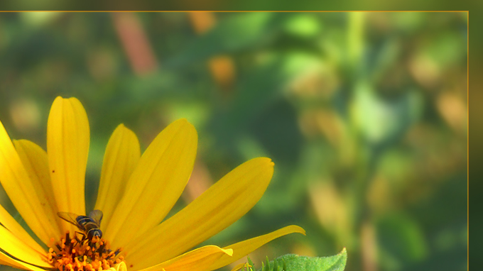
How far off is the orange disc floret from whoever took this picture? The depth of the orange disc floret is 0.197 meters.
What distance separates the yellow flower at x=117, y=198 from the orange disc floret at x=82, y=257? In the real scene, the yellow flower at x=117, y=198 and the orange disc floret at x=82, y=257 are separated by 0.014 meters, point to point.
